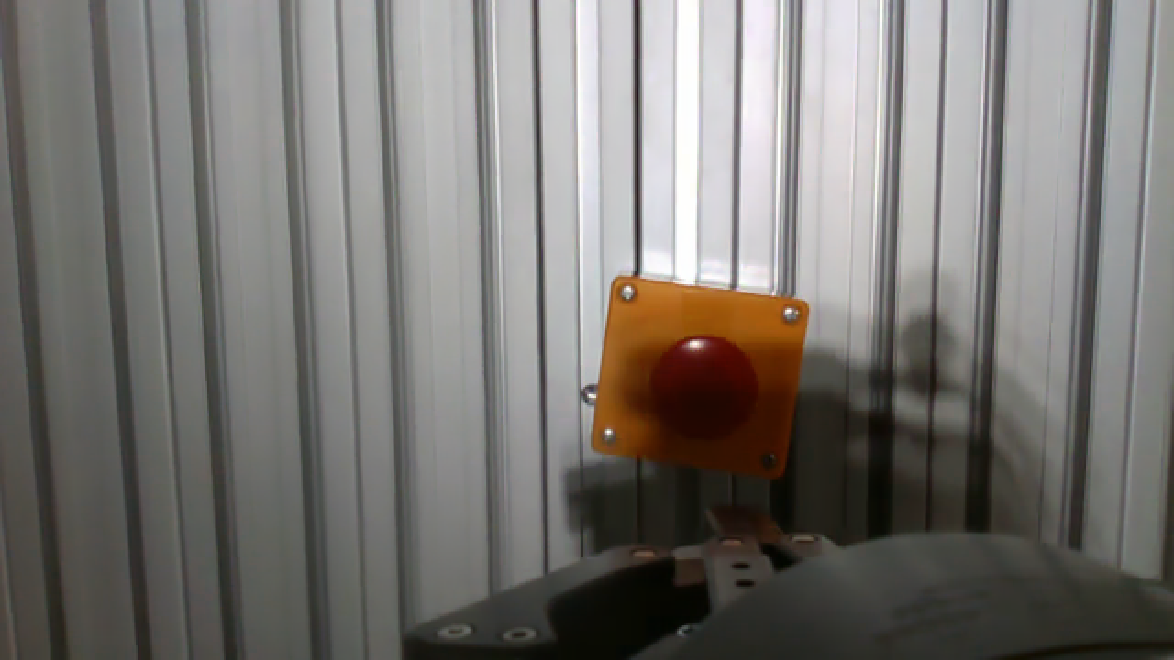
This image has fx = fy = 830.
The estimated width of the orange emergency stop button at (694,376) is 3.0 in.
